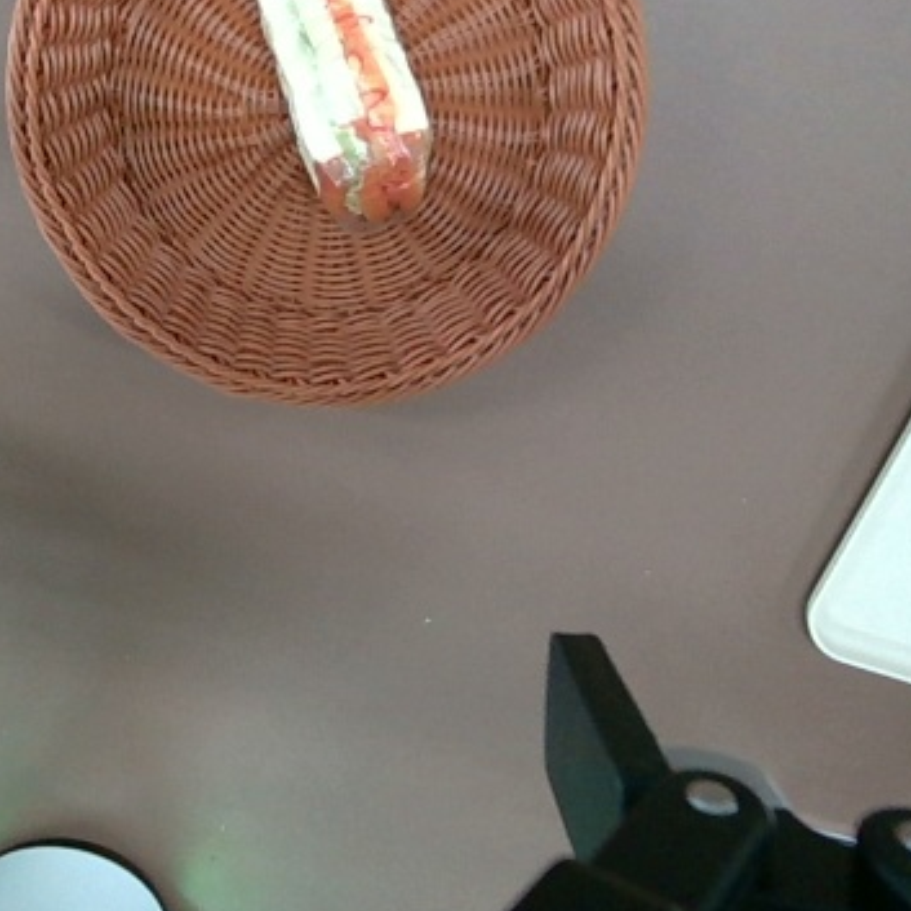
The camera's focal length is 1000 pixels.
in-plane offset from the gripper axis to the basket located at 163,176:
left 0.07 m; up 0.07 m
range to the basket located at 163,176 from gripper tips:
0.38 m
